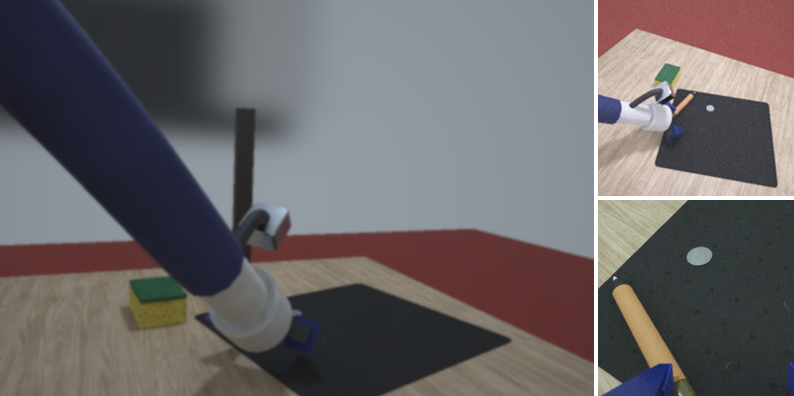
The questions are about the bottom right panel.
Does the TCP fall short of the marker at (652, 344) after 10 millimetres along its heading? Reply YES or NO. YES.
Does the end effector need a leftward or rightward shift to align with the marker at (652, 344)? That's left.
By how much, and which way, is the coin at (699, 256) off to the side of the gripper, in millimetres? Looks like 20 millimetres to the left.
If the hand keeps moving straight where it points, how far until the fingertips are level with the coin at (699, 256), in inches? Approximately 3.8 inches.
